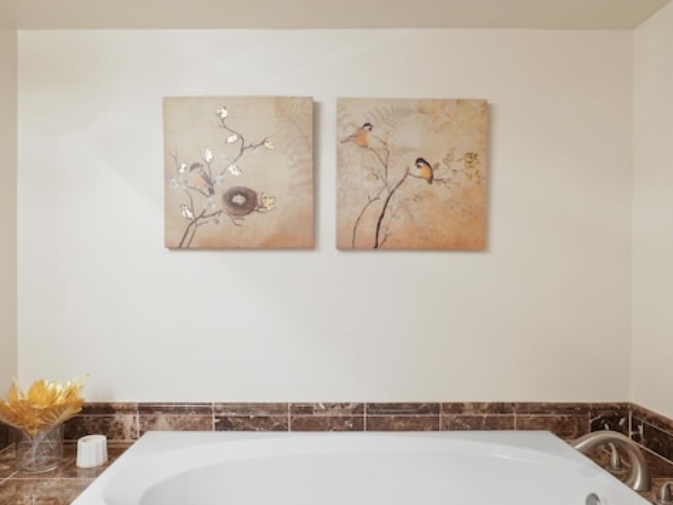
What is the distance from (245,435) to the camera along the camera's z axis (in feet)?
6.49

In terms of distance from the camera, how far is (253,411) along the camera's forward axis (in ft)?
6.70

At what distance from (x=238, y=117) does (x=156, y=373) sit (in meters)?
1.06

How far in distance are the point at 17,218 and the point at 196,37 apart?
1.01 m

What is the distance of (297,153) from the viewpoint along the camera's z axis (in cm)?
208

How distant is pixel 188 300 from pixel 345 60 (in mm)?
1126

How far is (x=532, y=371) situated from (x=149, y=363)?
60.2 inches

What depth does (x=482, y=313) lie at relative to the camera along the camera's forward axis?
6.95 feet

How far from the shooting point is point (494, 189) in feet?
7.00

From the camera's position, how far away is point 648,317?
80.9 inches

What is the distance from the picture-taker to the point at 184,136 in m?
2.07

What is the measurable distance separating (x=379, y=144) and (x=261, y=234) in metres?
0.58

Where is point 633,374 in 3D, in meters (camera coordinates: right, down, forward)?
(1.18, 0.49, 2.13)

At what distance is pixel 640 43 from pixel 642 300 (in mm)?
992

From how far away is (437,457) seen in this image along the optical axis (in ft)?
6.26

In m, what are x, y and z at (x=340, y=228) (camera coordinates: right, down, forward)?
(0.01, -0.09, 2.08)

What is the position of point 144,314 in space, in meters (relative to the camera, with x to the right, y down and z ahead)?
(-0.76, 0.25, 2.07)

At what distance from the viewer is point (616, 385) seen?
7.00 feet
